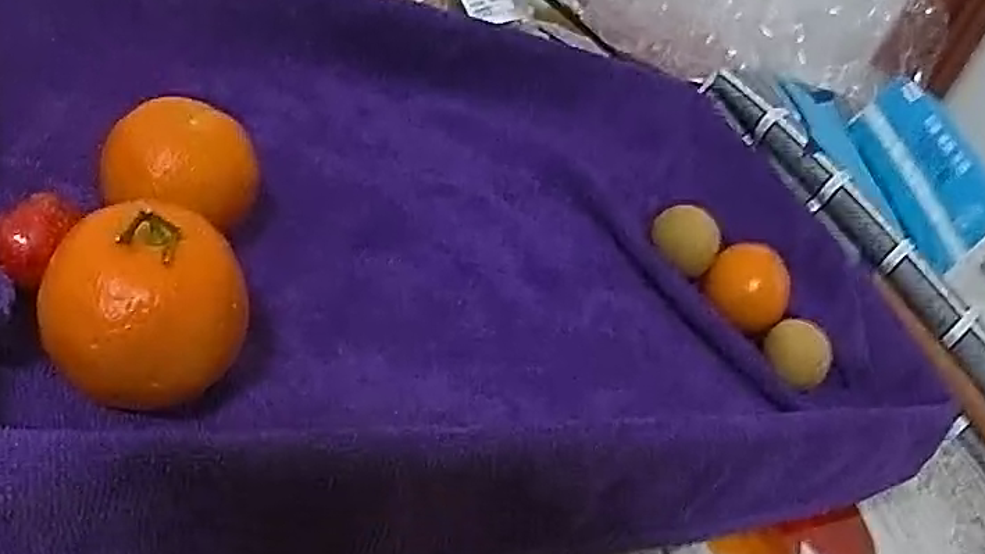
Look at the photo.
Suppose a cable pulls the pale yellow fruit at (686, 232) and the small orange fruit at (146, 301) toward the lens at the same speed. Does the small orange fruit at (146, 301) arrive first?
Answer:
yes
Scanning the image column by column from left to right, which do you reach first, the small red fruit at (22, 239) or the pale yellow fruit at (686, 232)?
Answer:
the small red fruit
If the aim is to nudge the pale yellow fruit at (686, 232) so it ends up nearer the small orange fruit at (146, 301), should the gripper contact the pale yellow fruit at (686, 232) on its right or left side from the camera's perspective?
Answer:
right
